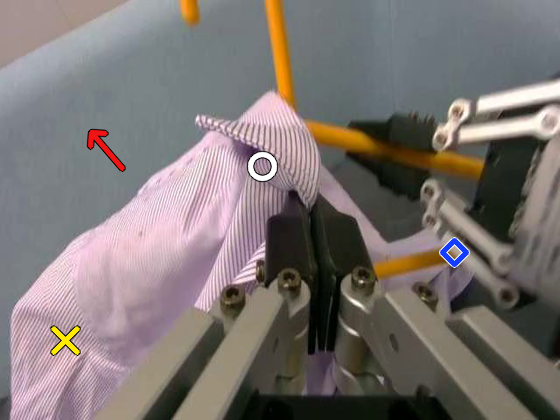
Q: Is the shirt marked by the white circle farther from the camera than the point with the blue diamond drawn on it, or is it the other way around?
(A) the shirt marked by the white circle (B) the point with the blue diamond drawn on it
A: B
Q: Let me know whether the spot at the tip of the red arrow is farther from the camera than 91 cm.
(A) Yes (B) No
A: B
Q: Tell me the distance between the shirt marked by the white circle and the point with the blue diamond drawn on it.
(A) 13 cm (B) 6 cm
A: A
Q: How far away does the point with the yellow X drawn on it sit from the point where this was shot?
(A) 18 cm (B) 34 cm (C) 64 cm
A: A
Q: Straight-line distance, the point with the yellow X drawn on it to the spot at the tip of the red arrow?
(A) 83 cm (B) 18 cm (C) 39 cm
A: C
